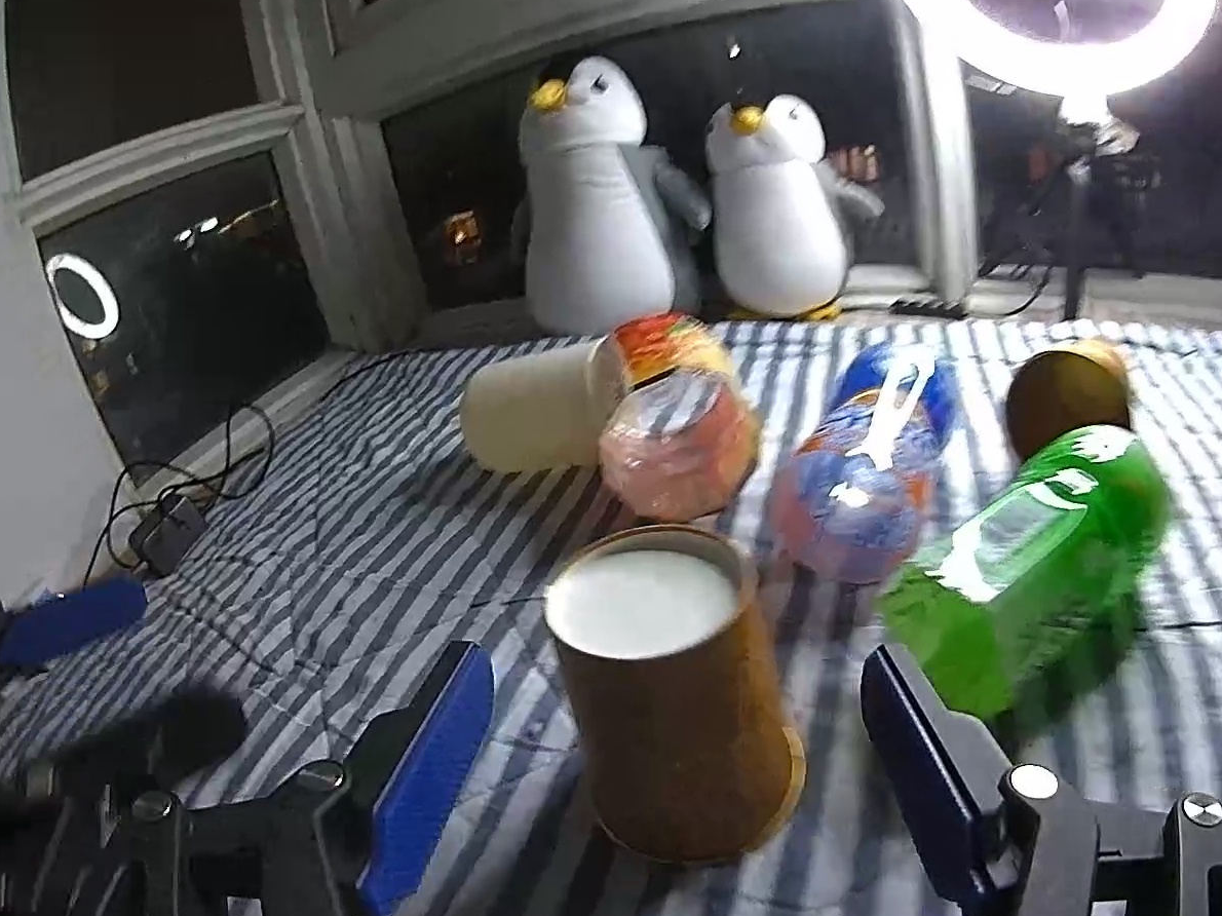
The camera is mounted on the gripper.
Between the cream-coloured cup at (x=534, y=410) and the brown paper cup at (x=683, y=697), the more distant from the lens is the cream-coloured cup.
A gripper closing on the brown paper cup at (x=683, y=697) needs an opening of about 54 mm.
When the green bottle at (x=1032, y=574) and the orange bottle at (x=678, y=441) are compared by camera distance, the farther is the orange bottle.
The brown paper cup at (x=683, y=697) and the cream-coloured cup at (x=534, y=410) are 248 mm apart.
